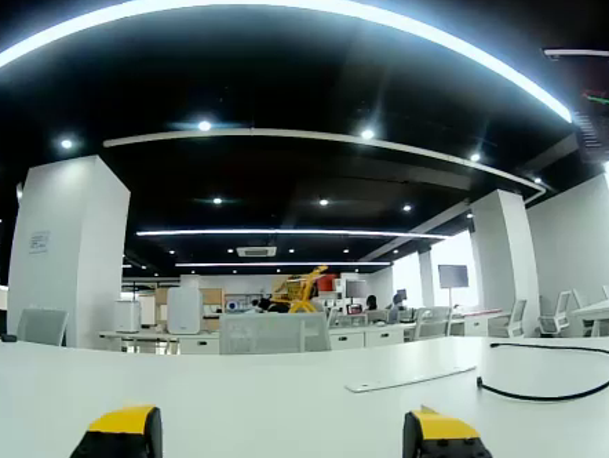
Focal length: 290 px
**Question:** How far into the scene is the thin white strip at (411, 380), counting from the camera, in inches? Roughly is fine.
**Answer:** 19 inches

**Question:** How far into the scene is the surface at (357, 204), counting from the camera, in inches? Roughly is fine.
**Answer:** 201 inches

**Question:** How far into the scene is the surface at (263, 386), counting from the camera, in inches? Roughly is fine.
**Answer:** 20 inches

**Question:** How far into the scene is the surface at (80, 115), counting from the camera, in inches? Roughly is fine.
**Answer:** 88 inches

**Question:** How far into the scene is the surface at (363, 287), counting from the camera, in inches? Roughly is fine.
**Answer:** 222 inches

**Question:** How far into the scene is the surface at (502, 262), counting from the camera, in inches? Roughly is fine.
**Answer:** 145 inches

